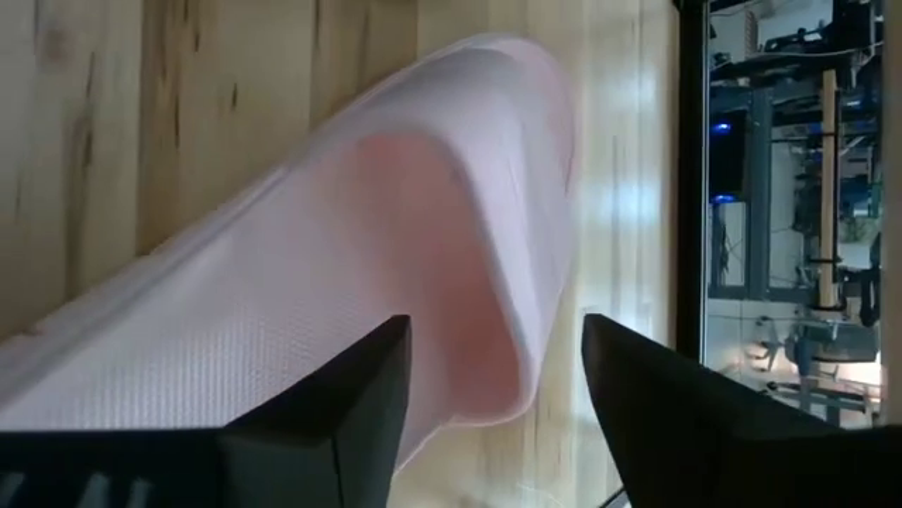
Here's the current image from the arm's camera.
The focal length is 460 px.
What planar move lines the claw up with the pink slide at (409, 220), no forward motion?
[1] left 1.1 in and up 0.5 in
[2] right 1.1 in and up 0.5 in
1
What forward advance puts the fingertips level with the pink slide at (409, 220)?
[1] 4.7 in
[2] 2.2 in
2
